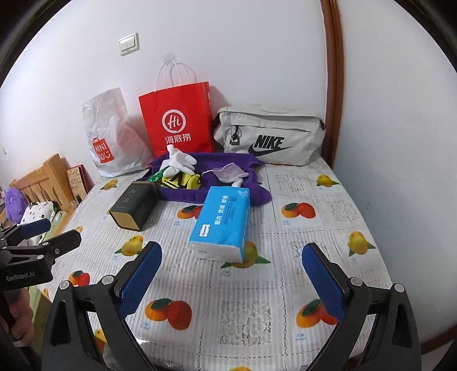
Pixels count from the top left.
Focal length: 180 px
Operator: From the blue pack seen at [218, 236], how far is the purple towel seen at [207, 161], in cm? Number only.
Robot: 36.3
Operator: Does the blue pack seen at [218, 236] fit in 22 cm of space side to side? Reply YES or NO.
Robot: YES
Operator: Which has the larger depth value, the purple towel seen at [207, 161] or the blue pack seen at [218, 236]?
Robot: purple towel
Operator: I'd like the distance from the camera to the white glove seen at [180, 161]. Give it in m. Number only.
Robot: 0.487
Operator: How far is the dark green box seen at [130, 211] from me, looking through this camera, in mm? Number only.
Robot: 341
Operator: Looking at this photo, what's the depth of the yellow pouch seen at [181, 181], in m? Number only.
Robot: 0.477
